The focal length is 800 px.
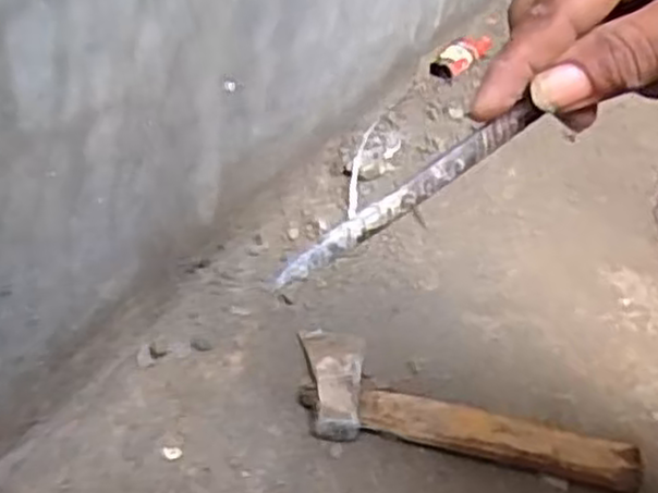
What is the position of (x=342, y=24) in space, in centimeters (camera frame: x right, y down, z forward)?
(1.1, -20.6, 75.2)

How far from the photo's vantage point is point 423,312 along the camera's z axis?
764mm

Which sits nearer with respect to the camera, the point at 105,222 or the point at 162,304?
the point at 105,222

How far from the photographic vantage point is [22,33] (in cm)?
37.6

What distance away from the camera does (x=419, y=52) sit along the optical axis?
3.280 ft

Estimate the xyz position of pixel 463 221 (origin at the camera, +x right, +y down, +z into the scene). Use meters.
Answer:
(0.138, -0.026, 0.870)

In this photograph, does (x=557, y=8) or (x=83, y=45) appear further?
(x=83, y=45)

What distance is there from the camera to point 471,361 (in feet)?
2.416

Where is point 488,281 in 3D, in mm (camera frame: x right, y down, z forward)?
(151, 33, 805)

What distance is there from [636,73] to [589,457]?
0.454m

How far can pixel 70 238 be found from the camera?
502 mm

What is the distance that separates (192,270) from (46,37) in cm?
33.6

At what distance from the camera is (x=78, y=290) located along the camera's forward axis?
54.3cm

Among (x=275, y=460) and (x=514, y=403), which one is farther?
(x=514, y=403)

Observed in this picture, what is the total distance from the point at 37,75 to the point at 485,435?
1.454 feet

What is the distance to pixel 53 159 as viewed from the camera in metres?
0.448

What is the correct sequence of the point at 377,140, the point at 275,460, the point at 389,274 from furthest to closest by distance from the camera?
1. the point at 377,140
2. the point at 389,274
3. the point at 275,460

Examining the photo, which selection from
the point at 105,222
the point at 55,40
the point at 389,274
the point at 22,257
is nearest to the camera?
the point at 55,40

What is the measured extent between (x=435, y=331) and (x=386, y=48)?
1.068ft

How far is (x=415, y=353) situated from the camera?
72.6 cm

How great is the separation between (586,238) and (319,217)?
0.278m

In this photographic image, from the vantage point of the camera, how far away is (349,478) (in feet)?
2.054

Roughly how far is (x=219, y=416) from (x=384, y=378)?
0.482 ft
